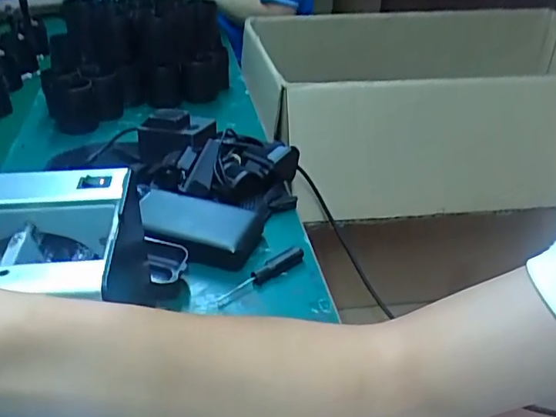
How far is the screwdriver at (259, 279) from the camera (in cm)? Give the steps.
Opposite edges: (216, 301), (303, 251)
Actual size across the line of sight ≈ 9.5 cm
Apparent size = √((303 - 216)² + (301 - 251)²) = 100 px
Focal length ≈ 530 px
Depth = focal length · actual size / apparent size = 530 · 9.5 / 100 = 50.4 cm
